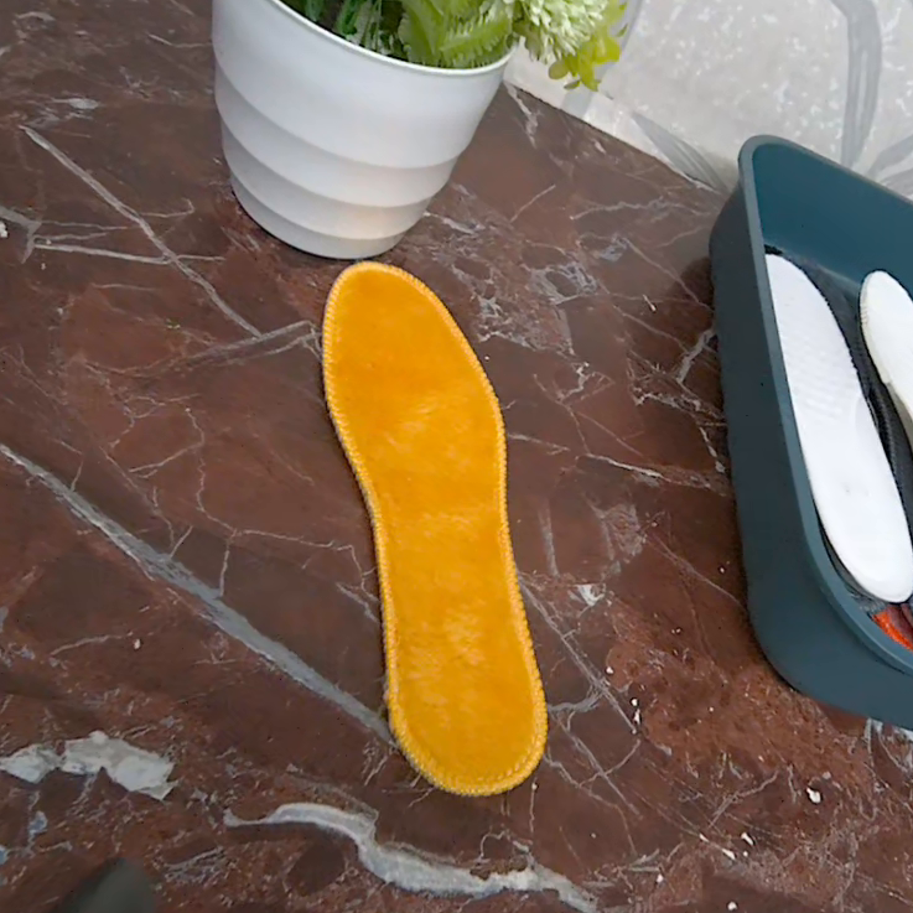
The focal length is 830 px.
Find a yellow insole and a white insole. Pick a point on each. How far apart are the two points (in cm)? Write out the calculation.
Yellow insole: at (410, 397), depth ≈ 37.2 cm
White insole: at (856, 494), depth ≈ 39.4 cm
Offset in the image plane ≈ 21.0 cm
Depth offset = 39.4 − 37.2 = 2.2 cm
Total distance = √(offset in the image plane² + depth offset²) = √(21.0² + 2.2²) = 21.1 cm
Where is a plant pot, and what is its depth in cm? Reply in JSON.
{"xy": [352, 128], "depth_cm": 33.7}
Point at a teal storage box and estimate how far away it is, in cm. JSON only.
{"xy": [840, 227], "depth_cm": 57.0}
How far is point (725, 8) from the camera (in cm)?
57.0
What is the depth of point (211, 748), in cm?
26.3
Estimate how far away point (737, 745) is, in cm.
34.9
